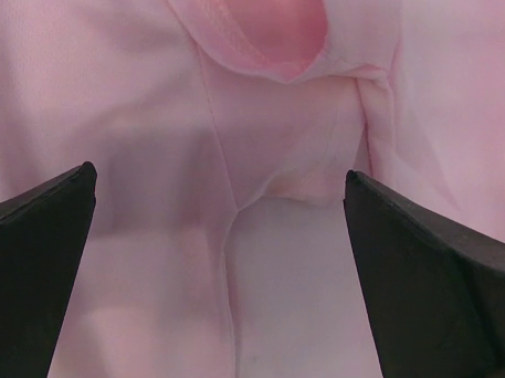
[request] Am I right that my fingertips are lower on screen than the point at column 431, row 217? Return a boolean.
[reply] False
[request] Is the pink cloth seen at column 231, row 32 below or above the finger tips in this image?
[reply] Above
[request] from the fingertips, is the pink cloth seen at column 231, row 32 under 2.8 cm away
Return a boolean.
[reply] False
